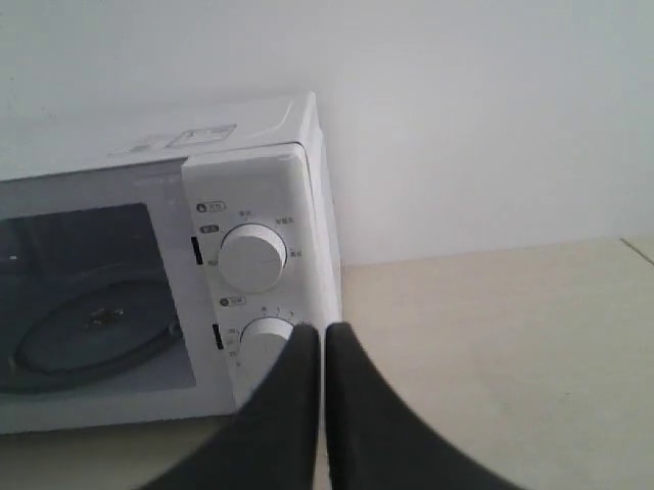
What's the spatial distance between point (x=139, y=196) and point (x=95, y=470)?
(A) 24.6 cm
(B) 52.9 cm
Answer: (A) 24.6 cm
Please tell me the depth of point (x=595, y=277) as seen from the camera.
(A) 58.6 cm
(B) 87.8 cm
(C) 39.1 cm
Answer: (A) 58.6 cm
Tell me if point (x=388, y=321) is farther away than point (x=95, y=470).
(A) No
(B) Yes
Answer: (B) Yes
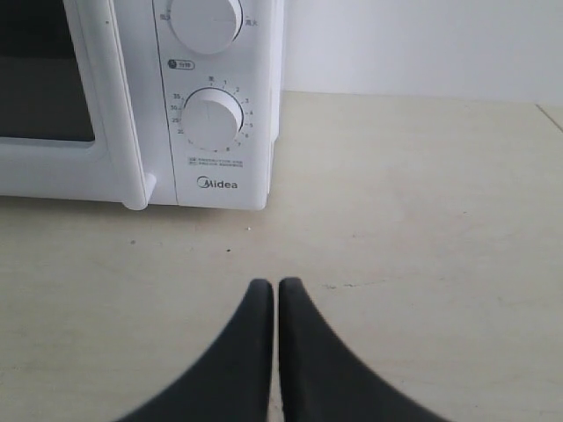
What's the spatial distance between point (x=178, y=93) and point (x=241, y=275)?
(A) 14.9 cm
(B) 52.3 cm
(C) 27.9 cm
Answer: (A) 14.9 cm
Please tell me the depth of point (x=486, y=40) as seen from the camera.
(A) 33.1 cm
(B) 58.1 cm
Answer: (B) 58.1 cm
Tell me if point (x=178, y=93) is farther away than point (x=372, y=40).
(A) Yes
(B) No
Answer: (B) No
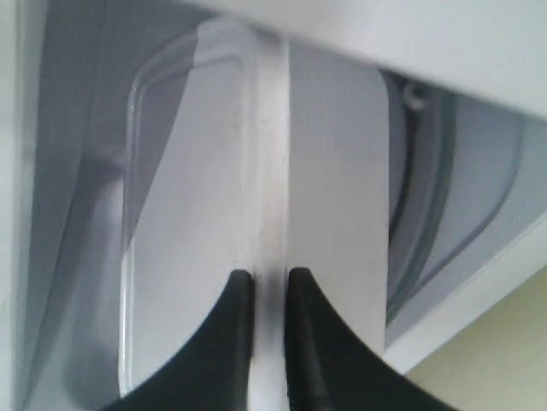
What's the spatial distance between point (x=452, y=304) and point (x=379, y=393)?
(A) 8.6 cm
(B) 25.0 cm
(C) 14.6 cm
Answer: (C) 14.6 cm
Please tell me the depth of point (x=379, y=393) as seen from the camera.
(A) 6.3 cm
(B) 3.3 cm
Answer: (A) 6.3 cm
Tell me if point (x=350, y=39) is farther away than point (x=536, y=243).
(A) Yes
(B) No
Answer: (B) No
